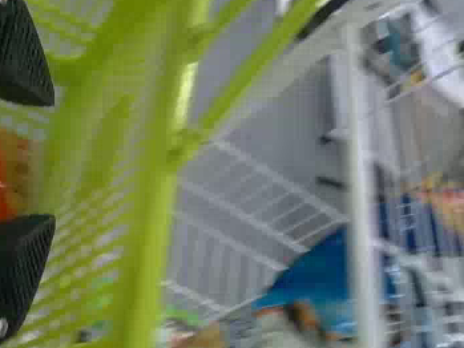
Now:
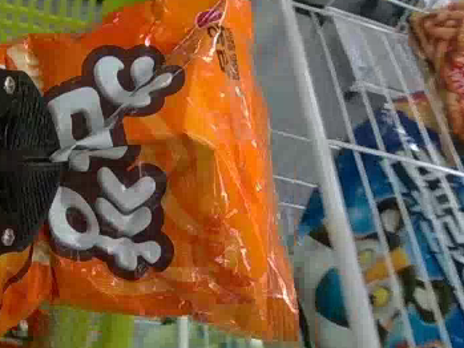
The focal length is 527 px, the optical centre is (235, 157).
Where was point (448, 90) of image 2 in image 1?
out of view
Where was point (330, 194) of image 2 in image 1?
[368, 321]
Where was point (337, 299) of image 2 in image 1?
out of view
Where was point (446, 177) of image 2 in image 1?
out of view
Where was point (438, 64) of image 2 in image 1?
out of view
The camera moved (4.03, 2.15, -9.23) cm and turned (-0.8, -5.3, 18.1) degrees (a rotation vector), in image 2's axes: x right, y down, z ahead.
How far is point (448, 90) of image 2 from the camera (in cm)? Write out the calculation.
In image 1: out of view, so can't triangulate
Depth by eye ≈ 42.1 cm
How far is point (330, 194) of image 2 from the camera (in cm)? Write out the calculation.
In image 1: (368, 321)
Lens distortion: small
Corrected for the turn = (368, 321) rotated by (0.8, 5.3, -18.1) degrees = (465, 260)
Disparity in x = 465 - 330 = 135 px
Pixels from centre = 465 - 235 = 230 px
Depth = (focal length · move right - pixels from centre · move ahead) / disparity = (527 · 4.03 - 230 · (-9.23)) / 135 = (2123.81 - (-2122.9)) / 135 = 4246.71 / 135 = 31.5 cm
